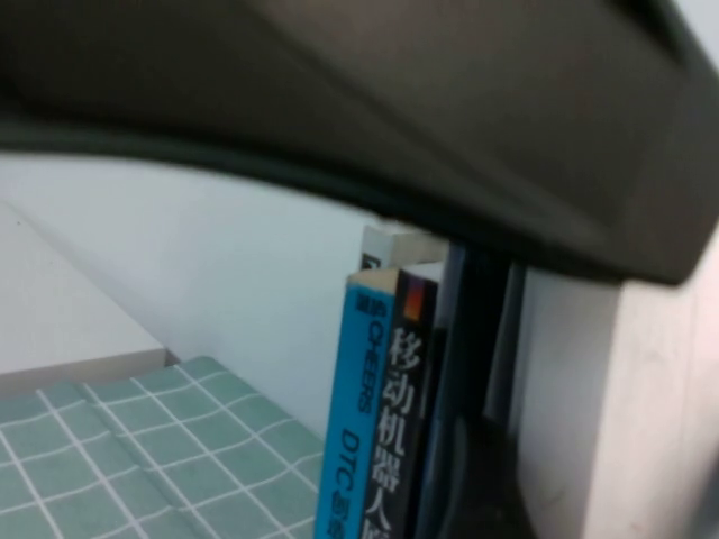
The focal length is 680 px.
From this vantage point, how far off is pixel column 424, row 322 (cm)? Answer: 16.3
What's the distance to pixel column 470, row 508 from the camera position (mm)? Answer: 83
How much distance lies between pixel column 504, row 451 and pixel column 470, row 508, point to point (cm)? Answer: 1.7
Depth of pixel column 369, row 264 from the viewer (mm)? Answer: 209
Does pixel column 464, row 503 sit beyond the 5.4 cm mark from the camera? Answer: yep
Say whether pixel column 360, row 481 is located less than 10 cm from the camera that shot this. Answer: nope
